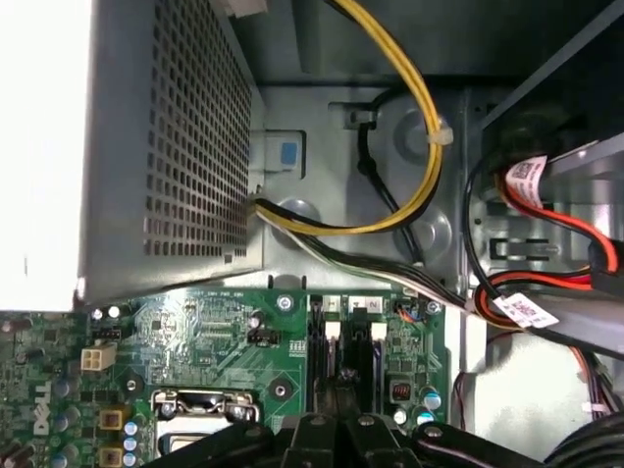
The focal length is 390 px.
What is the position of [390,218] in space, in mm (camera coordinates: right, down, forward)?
(31, -6, 151)

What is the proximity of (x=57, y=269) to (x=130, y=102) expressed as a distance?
0.099ft

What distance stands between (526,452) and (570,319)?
5.18 inches

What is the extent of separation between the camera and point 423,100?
127mm

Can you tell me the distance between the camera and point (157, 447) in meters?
0.185

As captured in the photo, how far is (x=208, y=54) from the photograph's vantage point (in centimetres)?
10.8

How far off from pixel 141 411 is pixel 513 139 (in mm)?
205

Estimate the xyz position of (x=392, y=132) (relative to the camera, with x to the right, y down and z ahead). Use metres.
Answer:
(0.043, -0.054, 0.207)

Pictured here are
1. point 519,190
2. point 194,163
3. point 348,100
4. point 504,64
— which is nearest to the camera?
point 194,163

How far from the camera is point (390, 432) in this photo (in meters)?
0.100

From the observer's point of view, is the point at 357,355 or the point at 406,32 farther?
the point at 357,355

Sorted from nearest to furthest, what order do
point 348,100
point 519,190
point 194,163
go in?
point 194,163, point 519,190, point 348,100

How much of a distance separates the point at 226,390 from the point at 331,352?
55 millimetres

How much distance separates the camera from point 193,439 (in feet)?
0.606

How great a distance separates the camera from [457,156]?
203 mm

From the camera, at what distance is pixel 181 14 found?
8.7 centimetres

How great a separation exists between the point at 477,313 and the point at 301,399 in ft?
0.305

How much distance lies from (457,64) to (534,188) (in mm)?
79

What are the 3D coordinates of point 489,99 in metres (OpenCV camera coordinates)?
(0.092, -0.070, 0.201)

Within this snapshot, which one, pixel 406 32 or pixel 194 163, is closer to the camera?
pixel 194 163

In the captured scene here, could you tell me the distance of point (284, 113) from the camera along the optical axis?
0.210m

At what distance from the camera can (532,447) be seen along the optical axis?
0.654 ft

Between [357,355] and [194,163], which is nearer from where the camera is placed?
[194,163]
